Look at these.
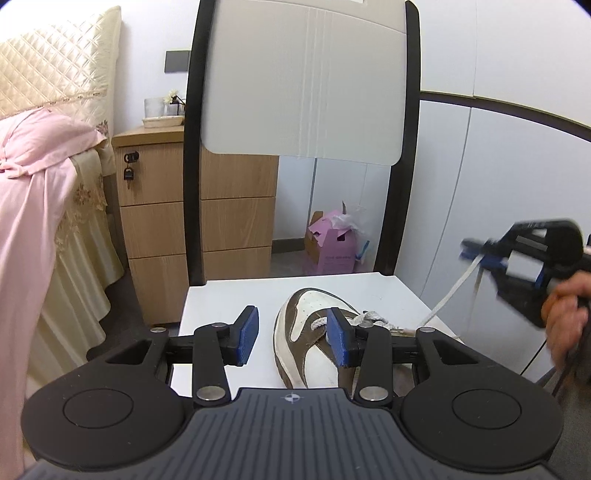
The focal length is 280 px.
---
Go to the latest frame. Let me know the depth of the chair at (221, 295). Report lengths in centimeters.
About 37.1 centimeters
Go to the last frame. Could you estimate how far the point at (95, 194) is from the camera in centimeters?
About 62.2 centimeters
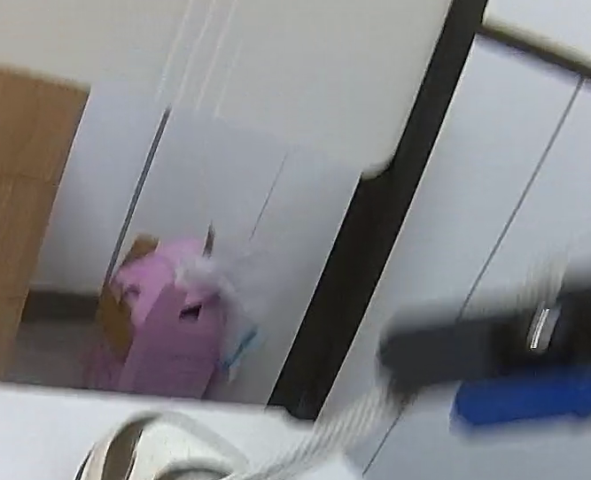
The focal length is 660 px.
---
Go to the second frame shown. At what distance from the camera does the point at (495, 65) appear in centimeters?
About 67.8 centimeters
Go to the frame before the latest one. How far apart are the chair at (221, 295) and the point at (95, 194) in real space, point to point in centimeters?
About 55.7 centimeters
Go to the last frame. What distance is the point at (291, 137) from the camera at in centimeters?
About 40.6 centimeters
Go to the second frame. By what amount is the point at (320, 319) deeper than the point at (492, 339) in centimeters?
About 33.4 centimeters
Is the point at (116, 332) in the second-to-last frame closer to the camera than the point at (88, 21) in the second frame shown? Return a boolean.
False
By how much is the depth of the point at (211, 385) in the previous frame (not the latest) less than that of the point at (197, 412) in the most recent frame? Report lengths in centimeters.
36.3 centimeters
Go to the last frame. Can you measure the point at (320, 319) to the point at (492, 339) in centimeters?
About 33.7 centimeters
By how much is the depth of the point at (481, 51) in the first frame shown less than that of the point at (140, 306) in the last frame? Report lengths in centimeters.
49.3 centimeters
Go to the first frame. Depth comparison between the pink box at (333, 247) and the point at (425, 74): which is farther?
The pink box at (333, 247)
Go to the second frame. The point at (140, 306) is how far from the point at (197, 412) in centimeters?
About 46.8 centimeters
